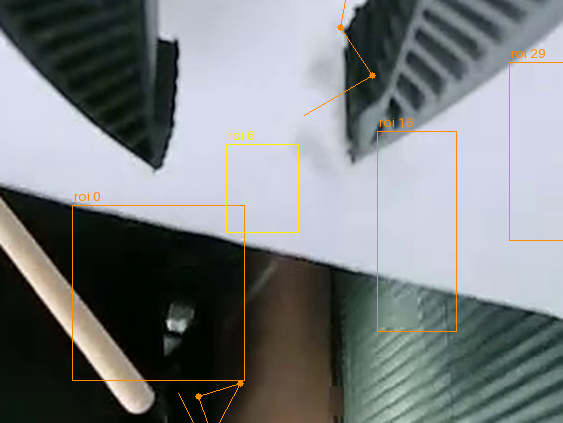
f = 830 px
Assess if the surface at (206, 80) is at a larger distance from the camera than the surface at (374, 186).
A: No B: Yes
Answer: A: No
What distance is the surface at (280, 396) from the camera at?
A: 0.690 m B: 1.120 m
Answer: B: 1.120 m
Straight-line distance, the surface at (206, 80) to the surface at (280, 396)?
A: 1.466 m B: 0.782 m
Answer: B: 0.782 m
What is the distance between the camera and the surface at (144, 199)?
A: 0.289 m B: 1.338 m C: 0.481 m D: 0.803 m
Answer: C: 0.481 m
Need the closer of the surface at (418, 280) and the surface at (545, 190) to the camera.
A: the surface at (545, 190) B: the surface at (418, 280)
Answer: A: the surface at (545, 190)
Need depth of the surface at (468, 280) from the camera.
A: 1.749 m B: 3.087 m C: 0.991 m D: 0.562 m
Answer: D: 0.562 m
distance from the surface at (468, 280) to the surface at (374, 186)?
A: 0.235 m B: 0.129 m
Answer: B: 0.129 m
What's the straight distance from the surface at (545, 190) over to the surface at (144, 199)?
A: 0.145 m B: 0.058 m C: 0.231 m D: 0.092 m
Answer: C: 0.231 m
